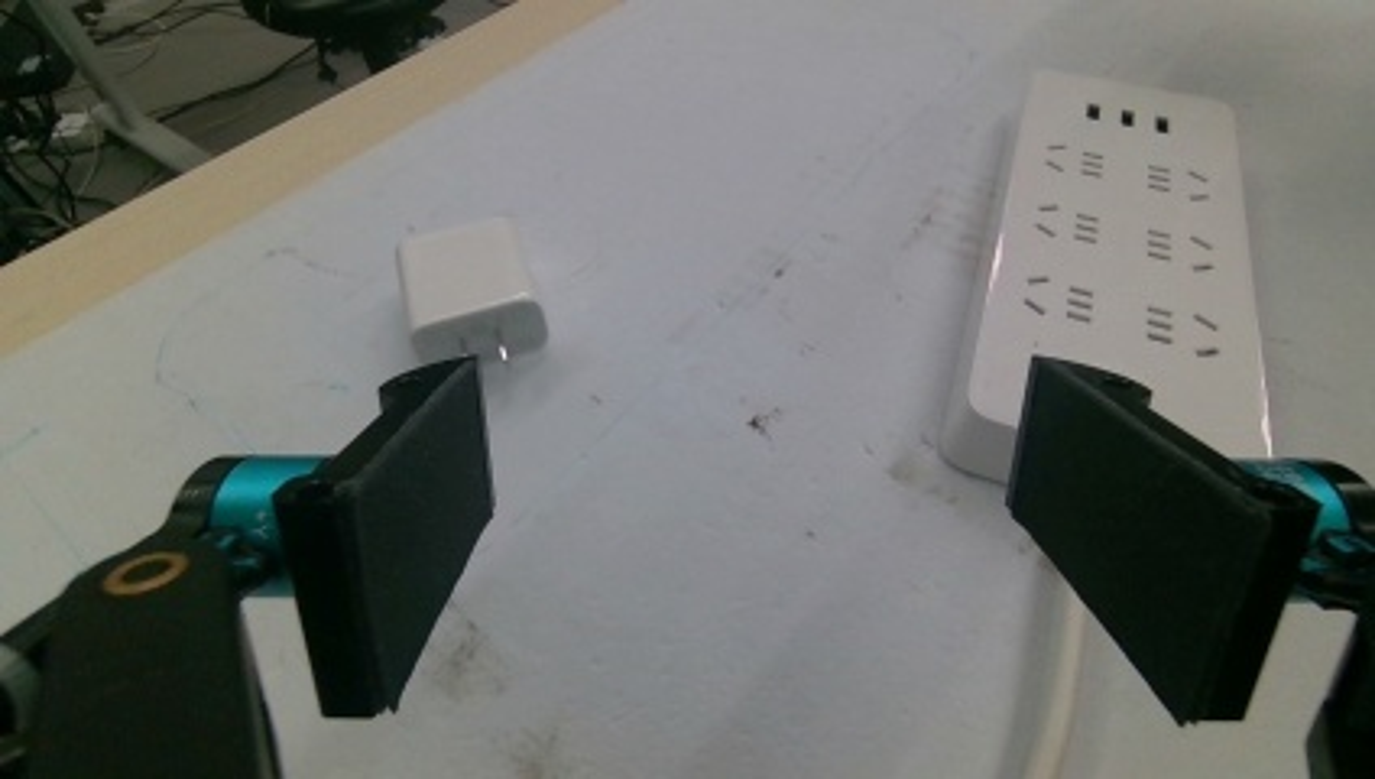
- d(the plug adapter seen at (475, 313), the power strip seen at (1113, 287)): 222 mm.
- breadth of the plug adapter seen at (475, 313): 44 mm.
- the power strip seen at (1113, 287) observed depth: 243 mm.
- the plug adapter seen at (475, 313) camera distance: 244 mm.
